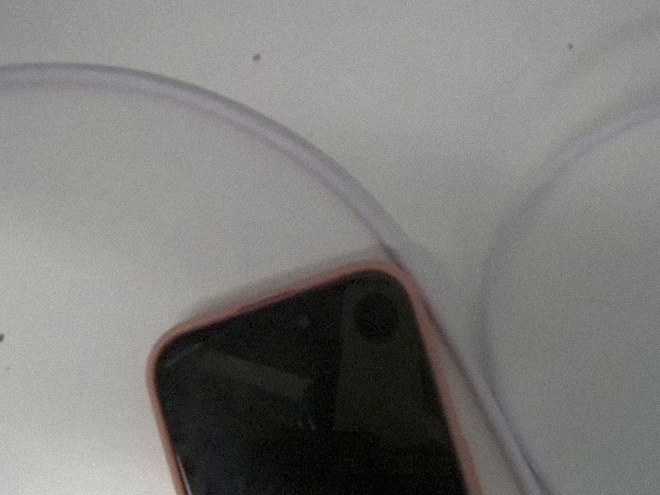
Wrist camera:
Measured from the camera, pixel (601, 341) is 16.0 centimeters away.
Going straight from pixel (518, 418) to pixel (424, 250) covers 4.8 centimeters.
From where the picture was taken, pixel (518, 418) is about 15.9 centimeters away.
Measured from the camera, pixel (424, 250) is 16.7 centimeters away.
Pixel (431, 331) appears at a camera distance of 15.4 centimeters.
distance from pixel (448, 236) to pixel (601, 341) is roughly 4.7 centimeters
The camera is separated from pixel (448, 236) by 16.7 centimeters.
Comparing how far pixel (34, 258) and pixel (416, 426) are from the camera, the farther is pixel (34, 258).
